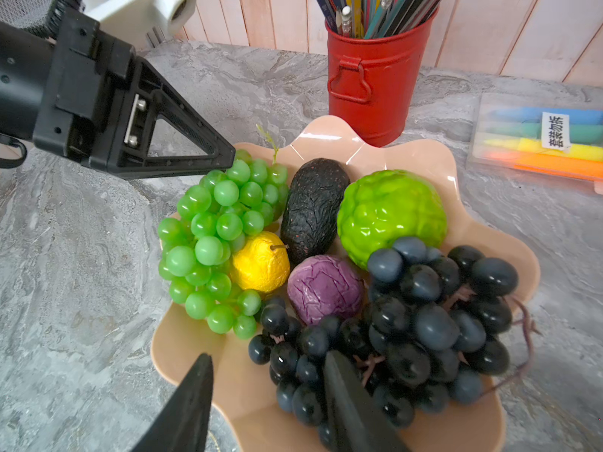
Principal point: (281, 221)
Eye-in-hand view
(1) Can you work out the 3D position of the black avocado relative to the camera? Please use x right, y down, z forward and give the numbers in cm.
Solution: (3.8, -1.0, 20.4)
